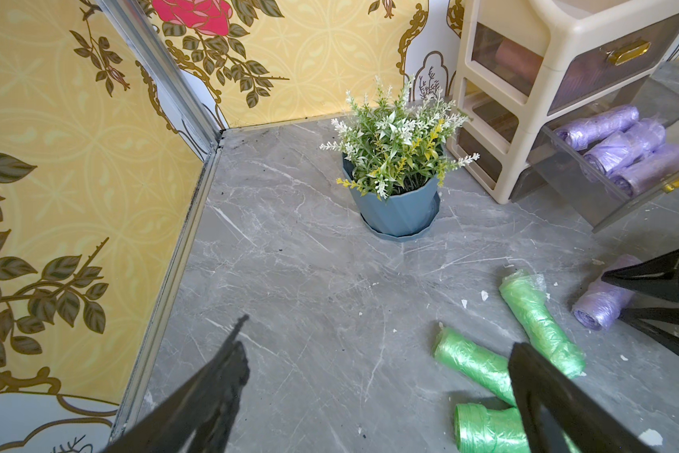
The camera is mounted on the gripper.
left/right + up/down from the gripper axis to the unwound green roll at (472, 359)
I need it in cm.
Right: 10.7 cm, down: 18.6 cm
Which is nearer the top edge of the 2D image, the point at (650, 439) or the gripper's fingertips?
The gripper's fingertips
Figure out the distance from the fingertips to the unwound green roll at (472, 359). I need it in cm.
25.0 cm
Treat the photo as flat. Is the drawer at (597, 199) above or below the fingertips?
Above
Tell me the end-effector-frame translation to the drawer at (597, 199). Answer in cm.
Right: 24.4 cm, down: 3.9 cm, forward: 20.1 cm
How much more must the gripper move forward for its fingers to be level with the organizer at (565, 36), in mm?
222 mm
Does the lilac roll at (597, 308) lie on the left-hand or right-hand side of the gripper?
Right
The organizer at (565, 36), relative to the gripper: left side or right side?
Right
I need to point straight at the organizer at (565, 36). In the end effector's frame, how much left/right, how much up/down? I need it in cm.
Right: 17.6 cm, up: 10.5 cm
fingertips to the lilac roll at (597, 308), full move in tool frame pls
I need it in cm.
Right: 25.8 cm, down: 15.2 cm, forward: 16.3 cm
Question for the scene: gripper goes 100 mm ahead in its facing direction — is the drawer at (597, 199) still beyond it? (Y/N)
Y
